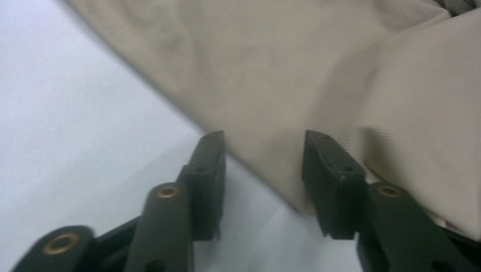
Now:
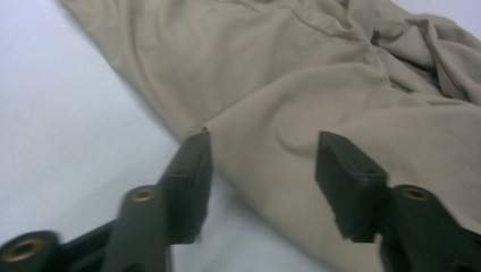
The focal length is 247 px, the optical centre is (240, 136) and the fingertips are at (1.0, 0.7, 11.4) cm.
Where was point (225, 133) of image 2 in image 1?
[170, 41]
